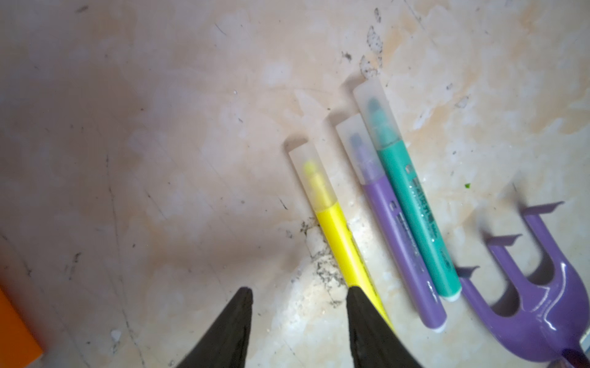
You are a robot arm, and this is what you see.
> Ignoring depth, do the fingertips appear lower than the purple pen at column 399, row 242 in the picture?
Yes.
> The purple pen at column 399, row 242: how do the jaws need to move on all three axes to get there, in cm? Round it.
Right by 6 centimeters, up by 0 centimeters, forward by 3 centimeters.
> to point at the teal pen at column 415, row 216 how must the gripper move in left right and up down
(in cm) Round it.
Right by 7 centimeters, up by 2 centimeters.
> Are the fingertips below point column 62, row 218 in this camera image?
Yes.
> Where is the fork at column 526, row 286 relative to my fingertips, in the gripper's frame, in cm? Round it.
Right by 15 centimeters, down by 3 centimeters, forward by 3 centimeters.
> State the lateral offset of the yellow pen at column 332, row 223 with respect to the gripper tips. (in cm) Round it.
Right by 2 centimeters.
